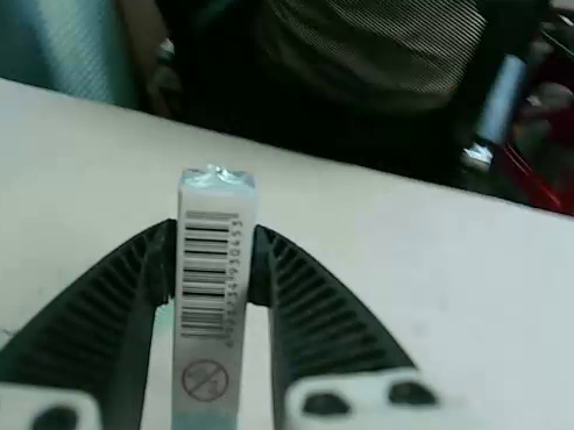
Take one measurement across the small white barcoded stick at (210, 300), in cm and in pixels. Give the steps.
Physical size ≈ 1.7 cm
Endpoints: (176, 299), (245, 302)
Size in the image = √((245 - 176)² + (302 - 299)²) = 69 px
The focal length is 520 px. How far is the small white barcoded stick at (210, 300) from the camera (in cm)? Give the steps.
Depth = focal length · physical size / size in the image = 520 · 1.7 / 69 = 12.8 cm
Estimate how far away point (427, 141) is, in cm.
69.9
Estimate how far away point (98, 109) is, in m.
0.589
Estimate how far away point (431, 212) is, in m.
0.496
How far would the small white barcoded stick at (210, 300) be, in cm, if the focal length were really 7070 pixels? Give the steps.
Depth = focal length · physical size / size in the image = 7070 · 1.7 / 69 = 174.2 cm
